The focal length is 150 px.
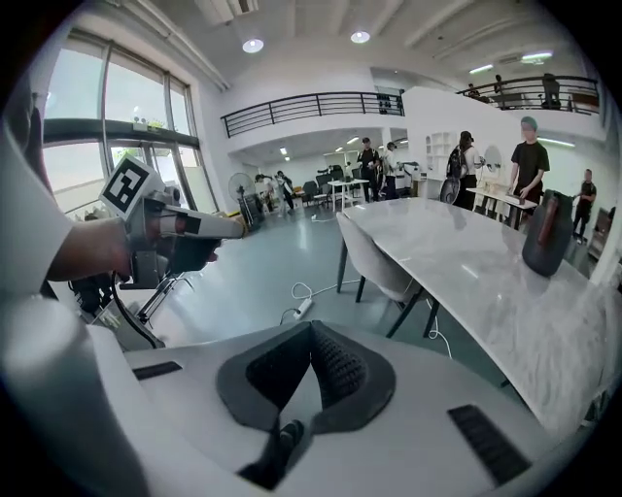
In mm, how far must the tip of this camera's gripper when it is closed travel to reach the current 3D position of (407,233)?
500

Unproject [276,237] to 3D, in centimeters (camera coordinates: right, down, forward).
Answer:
(-68.7, -24.6, 271.5)

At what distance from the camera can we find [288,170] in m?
5.670

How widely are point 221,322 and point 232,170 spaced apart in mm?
4556

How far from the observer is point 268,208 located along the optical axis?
5.116 metres

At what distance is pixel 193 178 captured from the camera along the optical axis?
2.595 metres

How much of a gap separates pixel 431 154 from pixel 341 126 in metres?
2.741

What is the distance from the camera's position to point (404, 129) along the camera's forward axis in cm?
376.9

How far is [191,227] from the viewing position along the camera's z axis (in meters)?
0.139

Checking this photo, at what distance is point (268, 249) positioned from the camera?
2.270 metres

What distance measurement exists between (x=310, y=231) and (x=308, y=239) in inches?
13.60

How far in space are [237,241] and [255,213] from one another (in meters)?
1.287

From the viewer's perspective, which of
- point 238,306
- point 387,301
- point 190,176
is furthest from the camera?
point 190,176

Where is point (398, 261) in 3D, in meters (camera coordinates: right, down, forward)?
(0.220, 0.029, 0.343)

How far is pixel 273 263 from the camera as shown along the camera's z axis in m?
1.875

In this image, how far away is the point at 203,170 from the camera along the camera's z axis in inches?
115.62

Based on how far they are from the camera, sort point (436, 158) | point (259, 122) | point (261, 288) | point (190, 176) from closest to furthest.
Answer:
point (261, 288), point (190, 176), point (436, 158), point (259, 122)

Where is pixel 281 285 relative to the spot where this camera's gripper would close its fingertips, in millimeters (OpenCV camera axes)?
(-313, 309, 1342)

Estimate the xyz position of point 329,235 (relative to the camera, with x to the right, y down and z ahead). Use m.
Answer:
(0.276, -0.241, 2.339)

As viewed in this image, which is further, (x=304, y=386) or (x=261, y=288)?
(x=261, y=288)

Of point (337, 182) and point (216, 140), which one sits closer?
point (337, 182)

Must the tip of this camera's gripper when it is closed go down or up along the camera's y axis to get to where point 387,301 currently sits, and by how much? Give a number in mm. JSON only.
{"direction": "down", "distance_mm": 344}

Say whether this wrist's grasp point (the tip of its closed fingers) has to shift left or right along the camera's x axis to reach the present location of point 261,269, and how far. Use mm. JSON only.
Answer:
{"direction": "left", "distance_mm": 640}

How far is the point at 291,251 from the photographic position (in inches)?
81.63

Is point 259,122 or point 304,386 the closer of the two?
point 304,386

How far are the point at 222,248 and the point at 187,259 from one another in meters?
3.177

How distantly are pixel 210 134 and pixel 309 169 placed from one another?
12.818 ft
